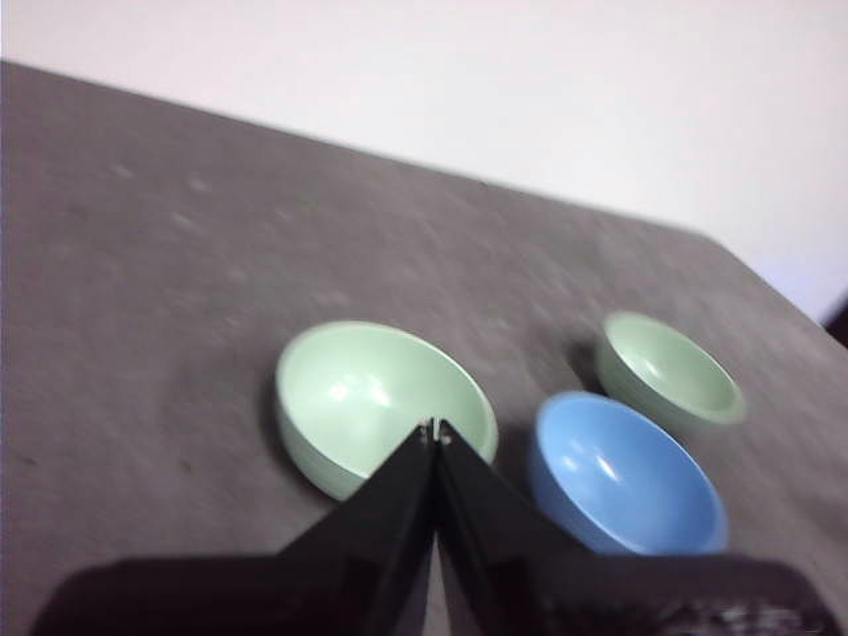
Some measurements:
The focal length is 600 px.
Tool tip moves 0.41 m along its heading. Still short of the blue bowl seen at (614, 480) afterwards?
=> no
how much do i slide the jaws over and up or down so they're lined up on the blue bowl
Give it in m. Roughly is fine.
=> Shift 0.14 m right and 0.21 m down.
